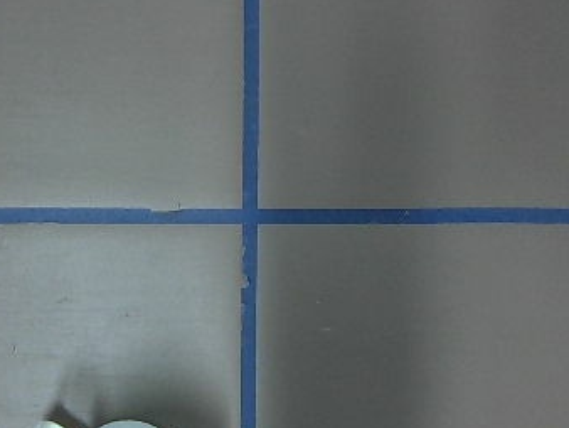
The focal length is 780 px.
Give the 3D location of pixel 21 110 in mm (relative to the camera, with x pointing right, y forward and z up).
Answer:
(-169, 490, 66)

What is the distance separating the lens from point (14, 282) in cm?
50.1

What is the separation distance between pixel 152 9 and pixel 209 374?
0.786 ft

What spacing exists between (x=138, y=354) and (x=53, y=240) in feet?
0.306

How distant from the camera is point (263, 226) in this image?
506mm

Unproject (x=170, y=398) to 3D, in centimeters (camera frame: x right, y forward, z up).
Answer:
(-7.5, 51.4, -12.1)

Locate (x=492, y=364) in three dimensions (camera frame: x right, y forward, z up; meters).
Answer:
(0.137, 0.523, -0.099)

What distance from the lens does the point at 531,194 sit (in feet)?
1.686

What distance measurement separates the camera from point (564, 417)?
0.529m

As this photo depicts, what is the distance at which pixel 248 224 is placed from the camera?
50.6 cm

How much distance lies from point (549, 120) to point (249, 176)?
0.649 feet

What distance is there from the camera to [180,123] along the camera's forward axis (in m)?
0.497

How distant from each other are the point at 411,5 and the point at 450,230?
14.7cm

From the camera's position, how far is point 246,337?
1.682 ft

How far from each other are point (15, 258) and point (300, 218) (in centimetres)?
18.6

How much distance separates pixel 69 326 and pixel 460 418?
0.264 metres

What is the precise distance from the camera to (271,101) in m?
0.499

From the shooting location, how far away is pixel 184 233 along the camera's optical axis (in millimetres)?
504
